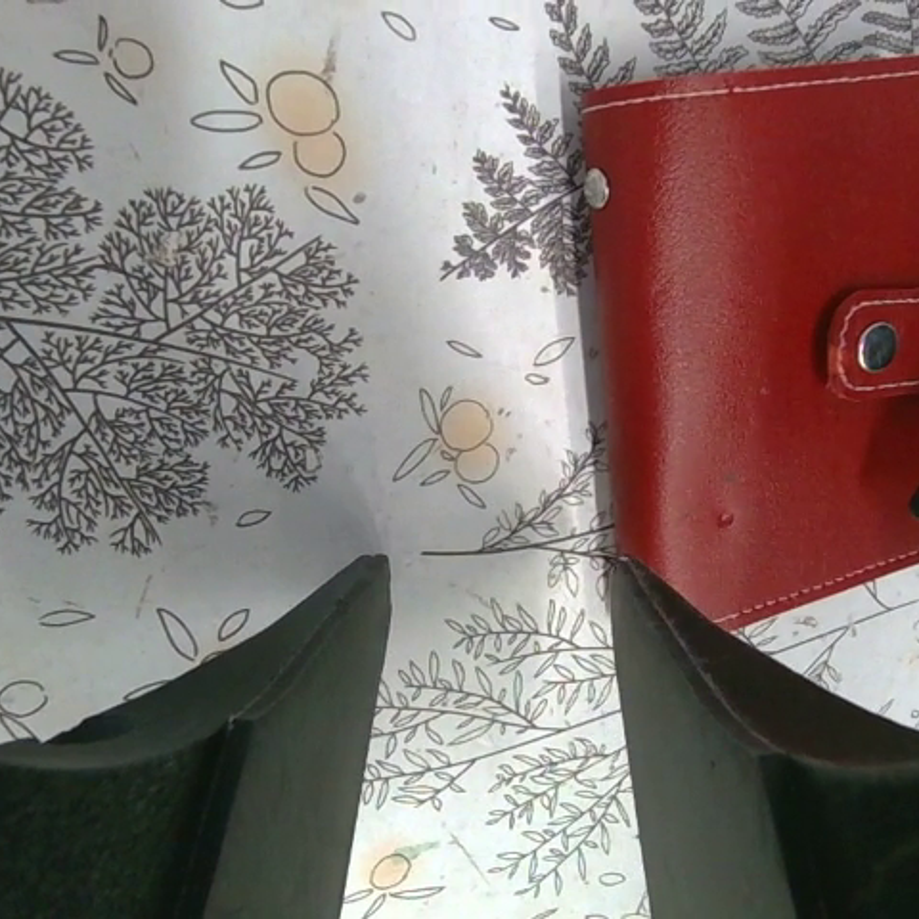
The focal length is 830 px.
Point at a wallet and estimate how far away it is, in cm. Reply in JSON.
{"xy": [776, 177], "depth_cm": 14.3}
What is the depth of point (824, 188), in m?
0.148
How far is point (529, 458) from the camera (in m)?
0.159
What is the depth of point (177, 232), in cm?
12.5
